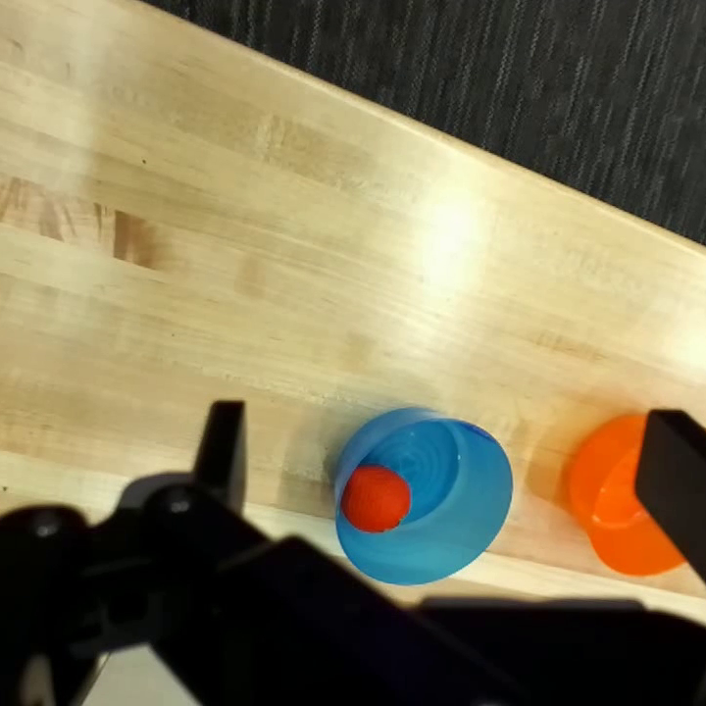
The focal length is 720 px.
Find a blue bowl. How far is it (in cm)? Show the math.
Location: (460, 520)
Edge pixels: (334, 497), (512, 497)
Span in pixels = 512 - 334 = 178 px
Actual span ≈ 11.9 cm
Distance = focal length · actual span / span in pixels = 720 · 11.9 / 178 = 48.1 cm
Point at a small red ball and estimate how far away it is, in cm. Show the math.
Location: (377, 498)
Edge pixels: (346, 487), (406, 514)
Span in pixels = √((406 - 346)² + (514 - 487)²) = 66 px
Actual span ≈ 4.1 cm
Distance = focal length · actual span / span in pixels = 720 · 4.1 / 66 = 44.7 cm
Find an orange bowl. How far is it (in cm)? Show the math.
Location: (612, 472)
Edge pixels: (595, 428), (636, 575)
Span in pixels = √((636 - 595)² + (575 - 428)²) = 153 px
Actual span ≈ 11.2 cm
Distance = focal length · actual span / span in pixels = 720 · 11.2 / 153 = 52.7 cm
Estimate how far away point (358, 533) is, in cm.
47.9
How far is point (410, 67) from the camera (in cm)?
143.1
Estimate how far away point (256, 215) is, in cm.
41.6
